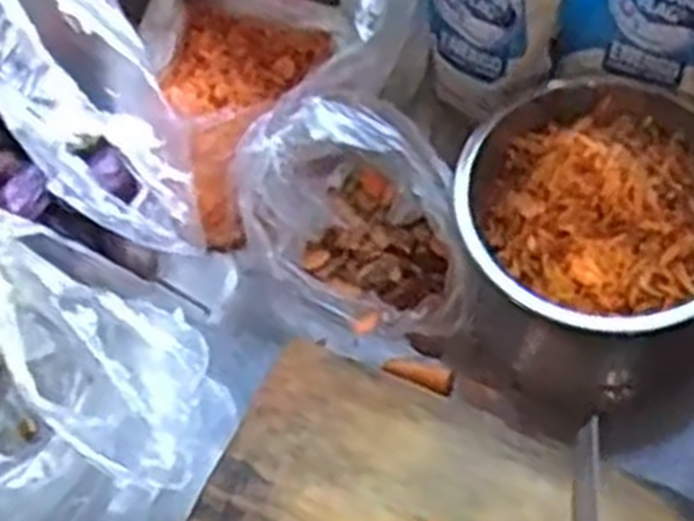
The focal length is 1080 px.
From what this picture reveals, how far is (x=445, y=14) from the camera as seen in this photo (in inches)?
28.01

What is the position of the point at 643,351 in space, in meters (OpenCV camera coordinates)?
(0.209, 0.064, 0.746)

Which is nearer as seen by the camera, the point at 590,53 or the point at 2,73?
the point at 2,73

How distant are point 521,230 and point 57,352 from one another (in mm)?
297

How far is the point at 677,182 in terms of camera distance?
686mm

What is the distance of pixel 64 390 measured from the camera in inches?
28.53

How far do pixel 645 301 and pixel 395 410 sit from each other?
6.70 inches

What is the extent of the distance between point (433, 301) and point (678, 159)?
7.43 inches

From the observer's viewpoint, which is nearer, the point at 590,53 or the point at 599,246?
the point at 599,246

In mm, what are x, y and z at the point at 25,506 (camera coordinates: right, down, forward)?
(-184, 143, 656)

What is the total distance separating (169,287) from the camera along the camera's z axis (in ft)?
2.394

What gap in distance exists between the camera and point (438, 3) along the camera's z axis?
0.710 meters

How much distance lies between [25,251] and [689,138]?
1.417ft

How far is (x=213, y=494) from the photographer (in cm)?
65.3

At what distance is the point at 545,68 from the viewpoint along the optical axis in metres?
0.731

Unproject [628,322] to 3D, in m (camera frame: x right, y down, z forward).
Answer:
(0.174, 0.038, 0.653)

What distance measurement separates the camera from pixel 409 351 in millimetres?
696

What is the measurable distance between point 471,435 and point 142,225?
242mm

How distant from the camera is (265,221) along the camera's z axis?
2.334 feet

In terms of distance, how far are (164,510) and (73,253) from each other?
169 millimetres
